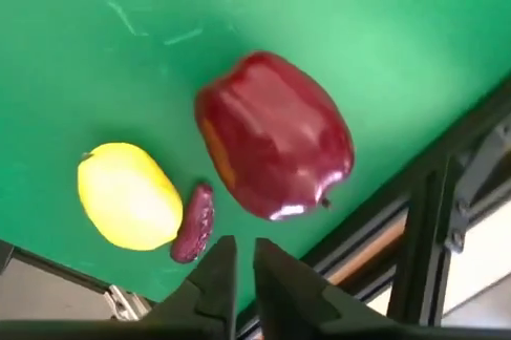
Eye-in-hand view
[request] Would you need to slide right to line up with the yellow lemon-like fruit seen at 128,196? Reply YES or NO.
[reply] NO
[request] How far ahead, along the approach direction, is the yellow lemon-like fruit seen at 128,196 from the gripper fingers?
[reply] 7.2 cm
